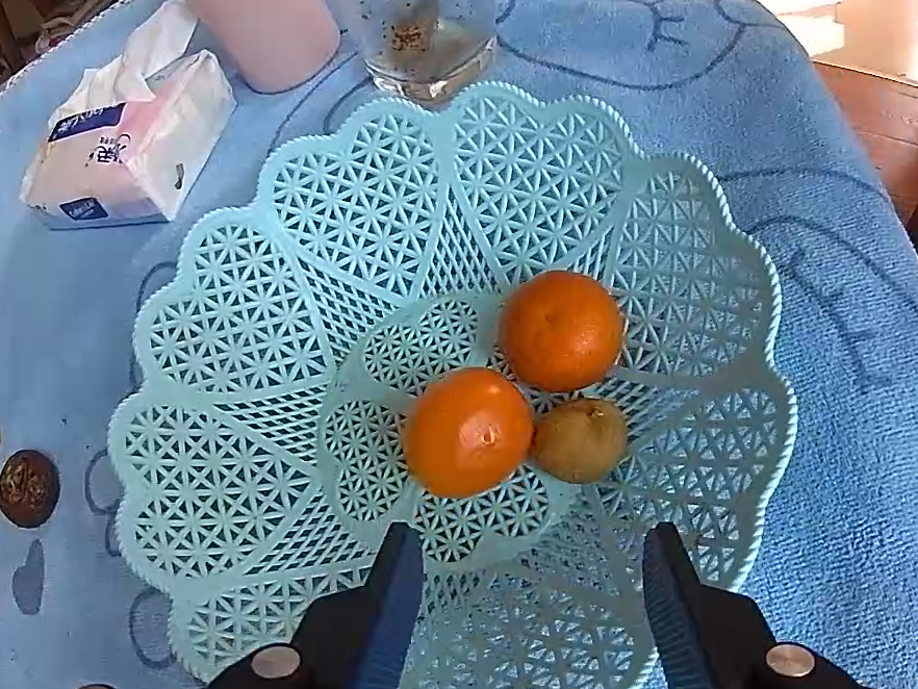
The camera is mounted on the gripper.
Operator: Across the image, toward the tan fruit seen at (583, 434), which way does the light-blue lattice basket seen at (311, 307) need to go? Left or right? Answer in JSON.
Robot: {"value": "right"}
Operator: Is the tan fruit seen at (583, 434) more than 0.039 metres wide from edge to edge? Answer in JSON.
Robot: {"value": false}
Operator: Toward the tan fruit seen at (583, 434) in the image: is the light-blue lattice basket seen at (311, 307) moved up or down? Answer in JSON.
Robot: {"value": "down"}
